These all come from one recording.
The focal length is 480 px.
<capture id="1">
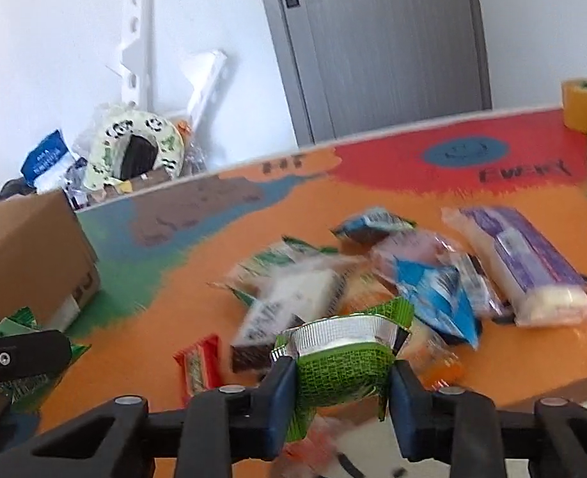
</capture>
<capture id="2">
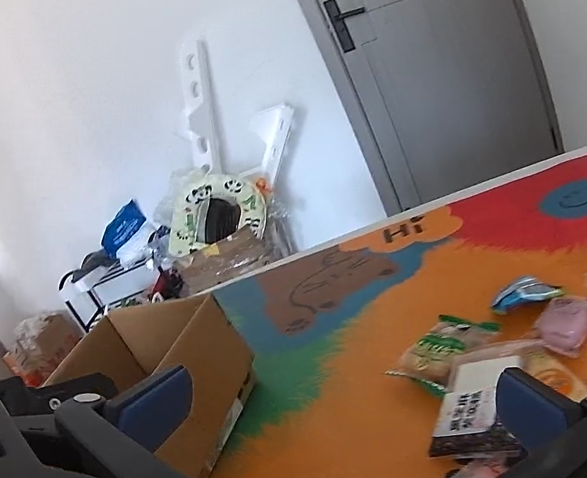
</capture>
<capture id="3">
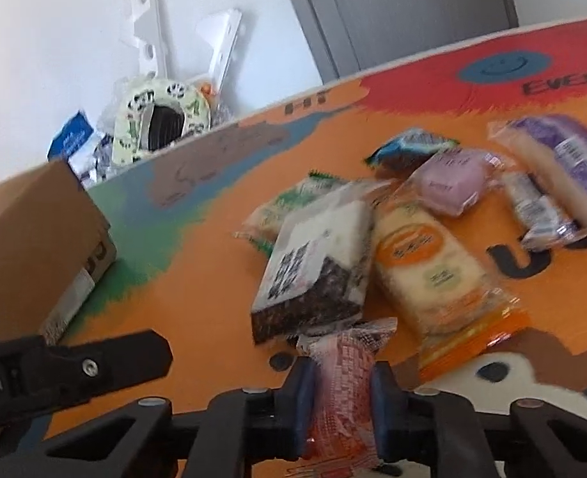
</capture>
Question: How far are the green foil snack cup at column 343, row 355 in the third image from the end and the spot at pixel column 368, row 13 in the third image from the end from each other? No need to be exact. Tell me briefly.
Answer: 1894mm or so.

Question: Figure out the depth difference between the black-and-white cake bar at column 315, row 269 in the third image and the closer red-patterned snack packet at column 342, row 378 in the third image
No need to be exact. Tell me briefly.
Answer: Around 65mm, I think.

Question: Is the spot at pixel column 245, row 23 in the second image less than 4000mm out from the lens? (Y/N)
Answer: Y

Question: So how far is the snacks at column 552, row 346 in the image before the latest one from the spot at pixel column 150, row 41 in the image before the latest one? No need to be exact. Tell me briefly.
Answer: 1985mm

